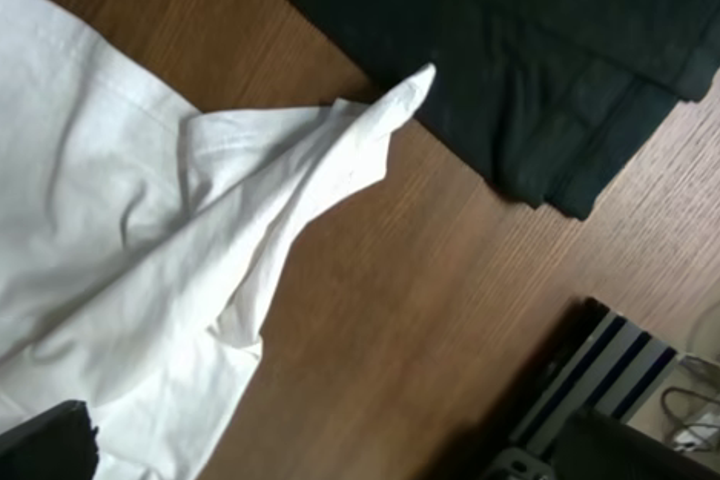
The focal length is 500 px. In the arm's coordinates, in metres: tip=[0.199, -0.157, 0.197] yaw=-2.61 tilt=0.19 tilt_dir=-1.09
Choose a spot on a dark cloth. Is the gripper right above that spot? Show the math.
Dark cloth: pixel (570, 54)
Going straight down, the gripper lands at: (323, 224)
Gap right in the image ≈ 0.132 m
Gap up in the image ≈ 0.096 m
Image right, in the arm's axes = (cos(yaw), sin(yaw)) = (cos(-2.61), sin(-2.61)) = (-0.862, -0.507)
Image up, in the arm's axes = (-sin(yaw), cos(yaw)) = (0.507, -0.862)
Move = gap right × image right + gap up × image up = 0.132 × (-0.862, -0.507) + 0.096 × (0.507, -0.862) = (-0.065, -0.150) m
New position = tip + move = (0.199, -0.157) + (-0.065, -0.150) = (0.134, -0.307) m
Length of the move = √((-0.065)² + (-0.150)²) = 0.163 m
Lined up (within 0.02 m)? 0.163 ≥ 0.02, so no
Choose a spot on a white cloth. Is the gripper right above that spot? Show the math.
White cloth: pixel (72, 216)
Going straight down, the gripper lands at: (323, 224)
Gap right in the image ≈ -0.147 m
Gap up in the image ≈ 0.004 m
Image right, in the arm's axes = (cos(yaw), sin(yaw)) = (cos(-2.61), sin(-2.61)) = (-0.862, -0.507)
Image up, in the arm's axes = (-sin(yaw), cos(yaw)) = (0.507, -0.862)
Move = gap right × image right + gap up × image up = -0.147 × (-0.862, -0.507) + 0.004 × (0.507, -0.862) = (0.129, 0.071) m
New position = tip + move = (0.199, -0.157) + (0.129, 0.071) = (0.328, -0.086) m
Length of the move = √(0.129² + 0.071²) = 0.147 m
Lined up (within 0.02 m)? 0.147 ≥ 0.02, so no
